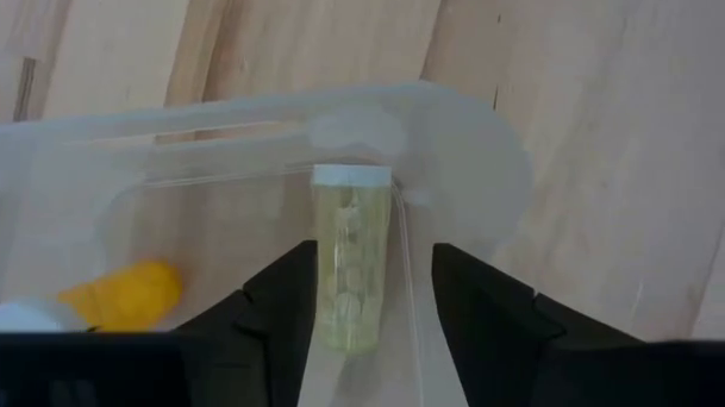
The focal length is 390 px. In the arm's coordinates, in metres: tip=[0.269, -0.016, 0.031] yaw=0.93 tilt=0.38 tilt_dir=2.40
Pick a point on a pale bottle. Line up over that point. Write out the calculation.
Pale bottle: at (351, 258)
Spot straight below the gripper: (375, 256)
Gap right in the picture ~ -0.008 m
Gap up in the picture ~ 0.000 m
Picture right, in the arm's axes = (cos(yaw), sin(yaw)) = (cos(0.93), sin(0.93)) = (0.598, 0.802)
Picture up, in the arm's axes = (-sin(yaw), cos(yaw)) = (-0.802, 0.598)
Move = gap right * picture right + gap up * picture up = -0.008 * (0.598, 0.802) + 0.000 * (-0.802, 0.598) = (-0.005, -0.006) m
New position = tip + move = (0.269, -0.016) + (-0.005, -0.006) = (0.264, -0.022) m
Length of the move = sqrt((-0.005)**2 + (-0.006)**2) = 0.008 m
Lined up to begin with (within 0.02 m)? 0.008 < 0.02, so yes
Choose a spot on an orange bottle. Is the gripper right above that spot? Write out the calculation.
Orange bottle: at (124, 295)
Spot straight below the gripper: (375, 256)
Gap right in the picture ~ -0.076 m
Gap up in the picture ~ -0.010 m
Picture right, in the arm's axes = (cos(yaw), sin(yaw)) = (cos(0.93), sin(0.93)) = (0.598, 0.802)
Picture up, in the arm's axes = (-sin(yaw), cos(yaw)) = (-0.802, 0.598)
Move = gap right * picture right + gap up * picture up = -0.076 * (0.598, 0.802) + (-0.010) * (-0.802, 0.598) = (-0.037, -0.067) m
New position = tip + move = (0.269, -0.016) + (-0.037, -0.067) = (0.232, -0.083) m
Length of the move = sqrt((-0.037)**2 + (-0.067)**2) = 0.077 m
Lined up (within 0.02 m)? 0.077 >= 0.02, so no
